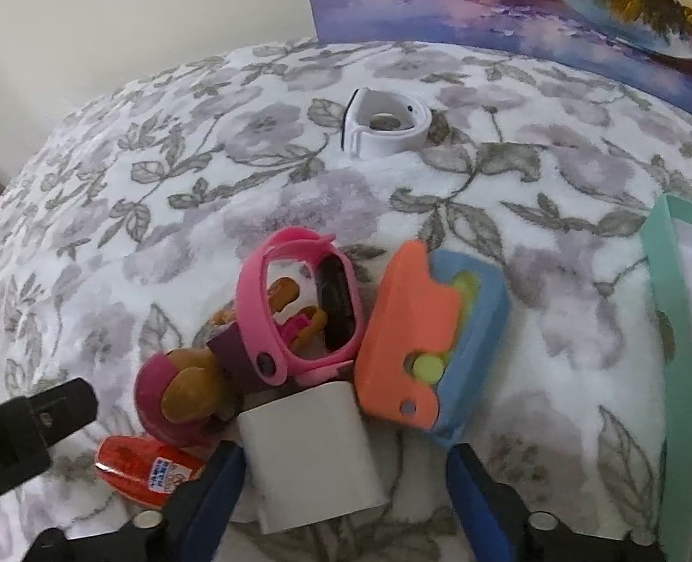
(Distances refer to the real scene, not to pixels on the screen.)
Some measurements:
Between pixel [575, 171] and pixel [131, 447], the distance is 26 cm.
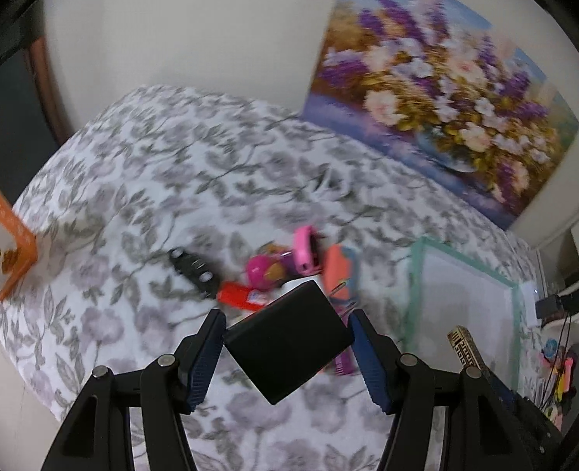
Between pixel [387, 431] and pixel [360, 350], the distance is 23 cm.
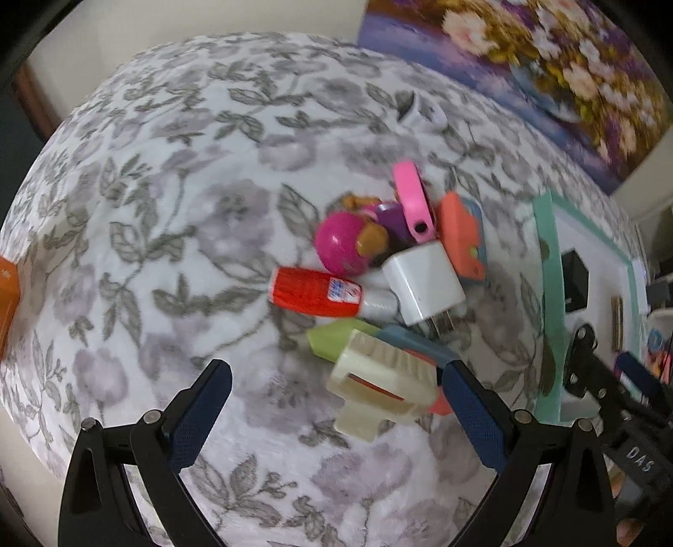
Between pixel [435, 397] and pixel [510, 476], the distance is 7 cm.
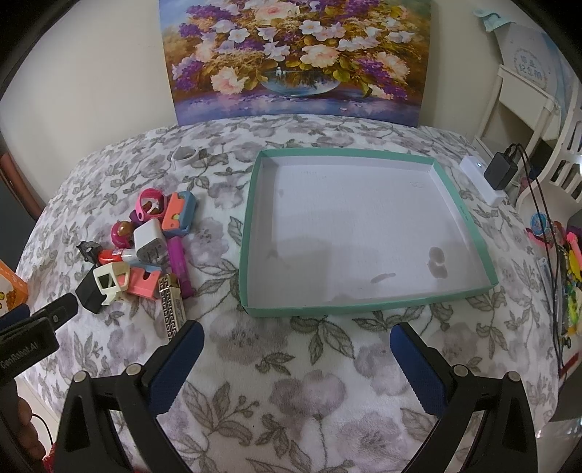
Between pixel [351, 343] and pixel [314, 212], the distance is 16 cm.
